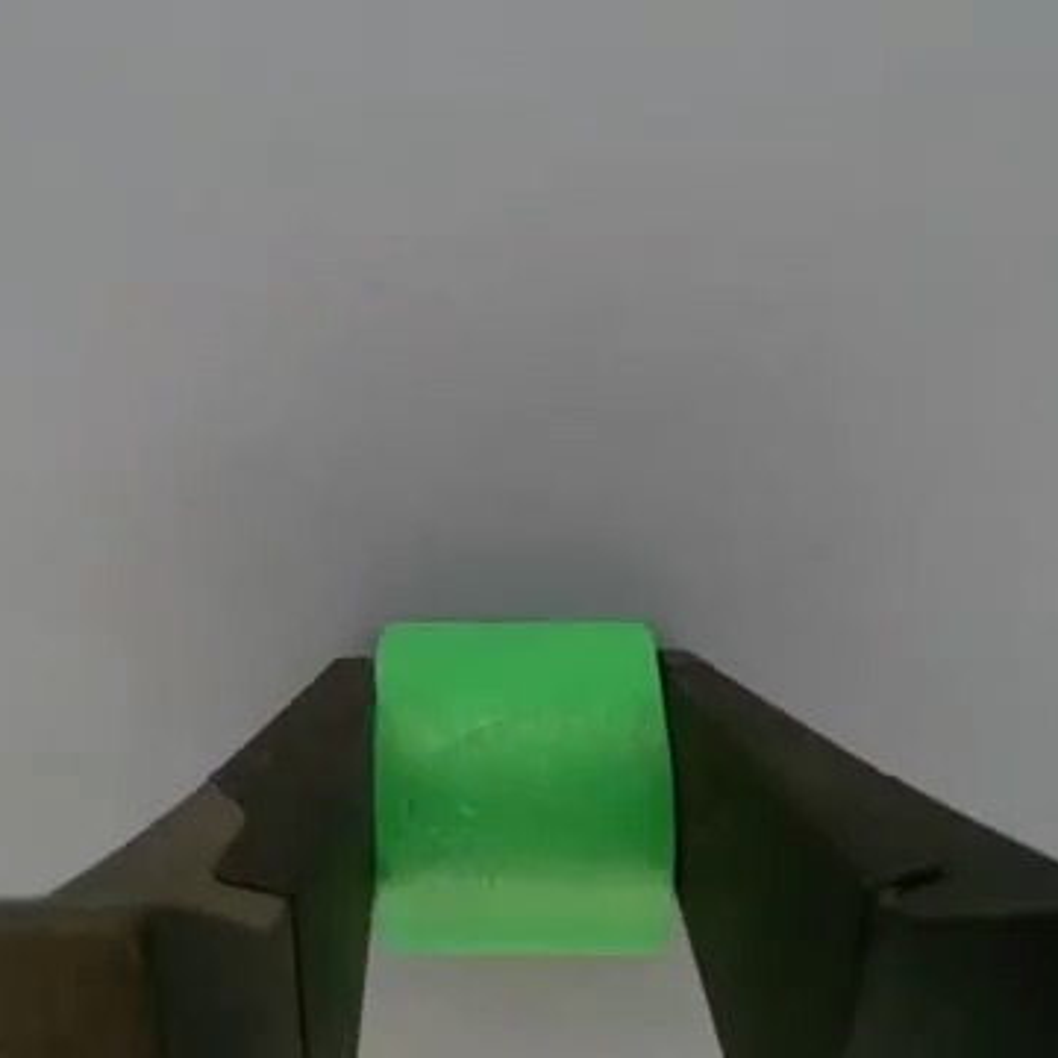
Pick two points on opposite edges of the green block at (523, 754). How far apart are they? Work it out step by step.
Real size ≈ 3.4 cm
Endpoints: (523, 624), (523, 950)
Apparent size = 950 − 624 = 326 px
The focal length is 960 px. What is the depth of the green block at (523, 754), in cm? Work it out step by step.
Distance from the camera = focal length × real size / apparent size = 960 × 3.4 / 326 = 10.0 cm
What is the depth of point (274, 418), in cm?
11.7
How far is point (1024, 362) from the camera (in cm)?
11.2
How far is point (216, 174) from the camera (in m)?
0.110
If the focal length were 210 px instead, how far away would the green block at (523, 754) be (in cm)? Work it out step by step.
Distance from the camera = focal length × real size / apparent size = 210 × 3.4 / 326 = 2.2 cm
